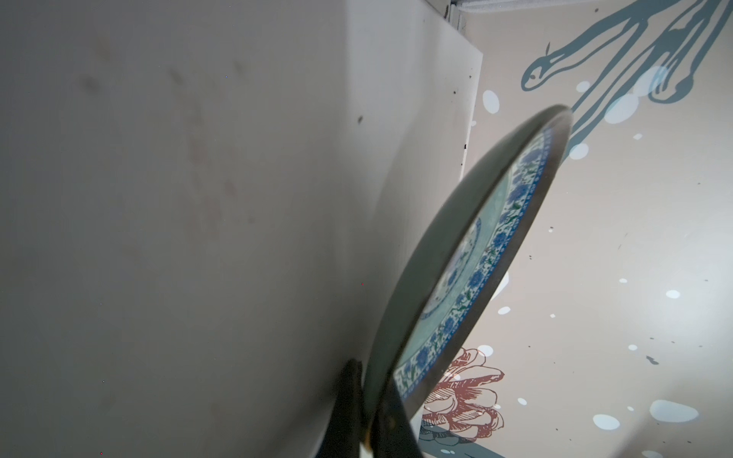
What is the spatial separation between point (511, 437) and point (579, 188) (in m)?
0.351

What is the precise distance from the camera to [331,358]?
0.079 metres

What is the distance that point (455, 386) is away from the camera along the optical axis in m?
0.382

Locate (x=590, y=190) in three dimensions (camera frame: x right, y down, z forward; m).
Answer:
(0.195, -0.027, 0.223)

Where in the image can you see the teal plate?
(476, 254)

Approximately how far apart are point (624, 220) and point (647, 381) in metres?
0.170

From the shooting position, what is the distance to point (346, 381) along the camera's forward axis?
0.265 ft

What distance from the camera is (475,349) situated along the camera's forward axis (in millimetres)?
341

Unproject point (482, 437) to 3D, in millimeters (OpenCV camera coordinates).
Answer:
(183, 312, 399)

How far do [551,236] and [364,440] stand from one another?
0.259 metres

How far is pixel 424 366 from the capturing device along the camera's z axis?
0.503 ft

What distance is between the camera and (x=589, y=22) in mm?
185

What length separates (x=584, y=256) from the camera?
0.244m

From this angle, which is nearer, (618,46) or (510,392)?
(618,46)

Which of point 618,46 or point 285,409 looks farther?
point 618,46

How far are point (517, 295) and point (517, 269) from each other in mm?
31

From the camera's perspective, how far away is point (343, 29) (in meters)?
0.052

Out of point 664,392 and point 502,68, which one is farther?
point 664,392
